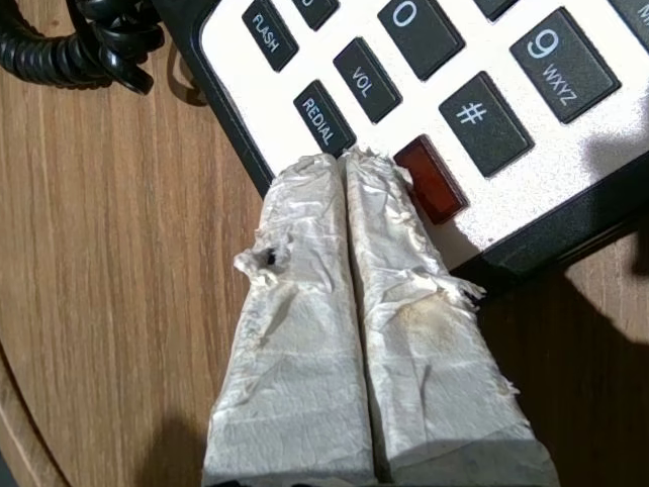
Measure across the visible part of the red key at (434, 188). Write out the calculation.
Real size ~ 1.5 cm
Endpoints: (407, 146), (452, 216)
Size in pixels = sqrt((452 - 407)**2 + (216 - 146)**2) = 83 px
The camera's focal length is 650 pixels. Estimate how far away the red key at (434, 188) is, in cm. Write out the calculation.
Depth = focal length * real size / size in pixels = 650 * 1.5 / 83 = 11.7 cm
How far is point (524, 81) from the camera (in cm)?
10.1
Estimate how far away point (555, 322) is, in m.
0.141
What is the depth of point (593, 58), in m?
0.093
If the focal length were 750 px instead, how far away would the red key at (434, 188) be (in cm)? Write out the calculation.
Depth = focal length * real size / size in pixels = 750 * 1.5 / 83 = 13.6 cm
